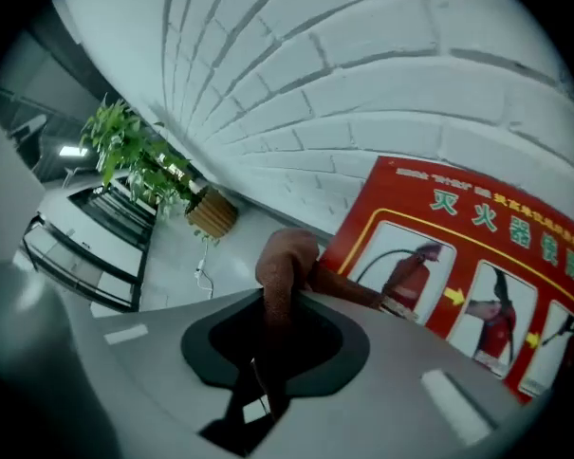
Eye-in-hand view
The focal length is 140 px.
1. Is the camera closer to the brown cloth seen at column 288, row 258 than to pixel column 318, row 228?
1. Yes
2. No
1
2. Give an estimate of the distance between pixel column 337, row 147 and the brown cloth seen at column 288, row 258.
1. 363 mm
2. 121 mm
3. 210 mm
3
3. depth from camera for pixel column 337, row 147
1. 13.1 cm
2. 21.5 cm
2
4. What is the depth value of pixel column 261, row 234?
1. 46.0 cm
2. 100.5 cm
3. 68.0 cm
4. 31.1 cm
2
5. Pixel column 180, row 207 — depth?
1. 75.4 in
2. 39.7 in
2
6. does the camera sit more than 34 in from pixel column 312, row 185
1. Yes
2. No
2
